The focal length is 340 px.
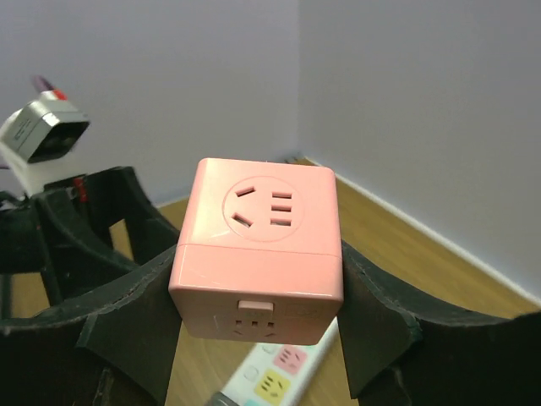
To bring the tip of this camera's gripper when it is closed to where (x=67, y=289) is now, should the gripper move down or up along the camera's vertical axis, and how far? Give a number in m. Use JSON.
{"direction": "down", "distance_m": 0.039}

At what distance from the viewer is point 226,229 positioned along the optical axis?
0.393 feet

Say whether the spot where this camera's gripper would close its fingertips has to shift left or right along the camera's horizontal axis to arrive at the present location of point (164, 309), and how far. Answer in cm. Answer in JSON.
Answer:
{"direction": "left", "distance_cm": 3.2}

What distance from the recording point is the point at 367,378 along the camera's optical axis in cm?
9.0

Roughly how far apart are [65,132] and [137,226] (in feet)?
0.331

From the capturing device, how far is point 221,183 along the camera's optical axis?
13.2 cm

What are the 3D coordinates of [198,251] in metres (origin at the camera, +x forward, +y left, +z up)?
(0.114, 0.025, -0.016)

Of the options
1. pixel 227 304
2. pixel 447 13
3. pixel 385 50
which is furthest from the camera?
pixel 385 50

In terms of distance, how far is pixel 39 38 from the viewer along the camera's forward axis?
1.808 feet

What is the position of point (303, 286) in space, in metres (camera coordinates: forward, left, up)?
(0.110, -0.010, -0.027)

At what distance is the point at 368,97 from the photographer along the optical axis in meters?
0.706

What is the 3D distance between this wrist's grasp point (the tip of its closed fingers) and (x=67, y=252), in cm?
15.3

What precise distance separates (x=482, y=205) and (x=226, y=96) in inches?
22.42

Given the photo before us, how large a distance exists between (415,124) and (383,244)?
23.7 centimetres

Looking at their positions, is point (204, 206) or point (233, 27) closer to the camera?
point (204, 206)

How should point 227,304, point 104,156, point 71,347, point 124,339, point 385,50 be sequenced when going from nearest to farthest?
1. point 71,347
2. point 124,339
3. point 227,304
4. point 385,50
5. point 104,156

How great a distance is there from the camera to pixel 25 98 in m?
0.576

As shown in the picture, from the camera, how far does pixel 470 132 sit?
543mm

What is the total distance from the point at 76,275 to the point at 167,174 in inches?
22.77

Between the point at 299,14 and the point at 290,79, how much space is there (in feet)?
0.479

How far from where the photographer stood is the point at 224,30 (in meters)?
0.702

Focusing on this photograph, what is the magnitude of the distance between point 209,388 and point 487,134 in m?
0.554

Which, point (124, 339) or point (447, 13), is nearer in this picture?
point (124, 339)

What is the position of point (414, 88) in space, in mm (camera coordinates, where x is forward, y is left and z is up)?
(604, -260, 213)

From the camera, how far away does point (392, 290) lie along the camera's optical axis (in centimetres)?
8.8

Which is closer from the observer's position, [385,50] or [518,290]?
[518,290]

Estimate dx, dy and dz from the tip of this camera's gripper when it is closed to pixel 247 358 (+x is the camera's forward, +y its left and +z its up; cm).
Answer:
(28.6, 2.7, -18.0)
